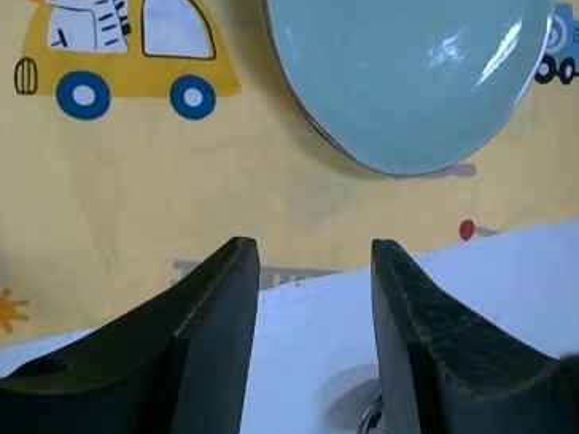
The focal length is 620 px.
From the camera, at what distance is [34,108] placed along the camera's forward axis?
9.03 inches

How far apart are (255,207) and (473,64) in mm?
148

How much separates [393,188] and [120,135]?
0.502ft

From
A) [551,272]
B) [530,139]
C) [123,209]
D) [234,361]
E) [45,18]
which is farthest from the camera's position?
[551,272]

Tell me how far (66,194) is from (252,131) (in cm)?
8.3

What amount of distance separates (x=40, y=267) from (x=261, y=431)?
0.150m

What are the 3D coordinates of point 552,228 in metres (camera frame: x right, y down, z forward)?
(0.189, 0.008, 0.434)

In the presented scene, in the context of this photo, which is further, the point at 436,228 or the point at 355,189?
the point at 436,228

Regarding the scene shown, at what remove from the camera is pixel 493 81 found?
1.115ft

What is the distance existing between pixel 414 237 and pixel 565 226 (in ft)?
0.514

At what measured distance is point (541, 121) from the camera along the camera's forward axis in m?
0.396

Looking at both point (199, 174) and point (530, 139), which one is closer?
point (199, 174)

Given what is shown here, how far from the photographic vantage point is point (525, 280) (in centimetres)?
43.2

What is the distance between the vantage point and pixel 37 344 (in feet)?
0.833

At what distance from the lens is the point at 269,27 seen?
251 mm

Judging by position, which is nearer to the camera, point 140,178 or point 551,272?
point 140,178

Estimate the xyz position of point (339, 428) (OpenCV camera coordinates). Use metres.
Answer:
(0.029, 0.122, 0.365)

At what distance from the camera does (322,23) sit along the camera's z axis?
0.909 feet

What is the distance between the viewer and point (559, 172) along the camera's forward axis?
0.422 m

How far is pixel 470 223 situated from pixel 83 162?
23.7 centimetres

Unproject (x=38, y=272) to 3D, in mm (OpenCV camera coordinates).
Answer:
(-96, 21, 247)

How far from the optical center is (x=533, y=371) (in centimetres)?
6.9

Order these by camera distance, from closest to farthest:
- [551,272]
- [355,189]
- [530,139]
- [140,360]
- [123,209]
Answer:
[140,360] → [123,209] → [355,189] → [530,139] → [551,272]
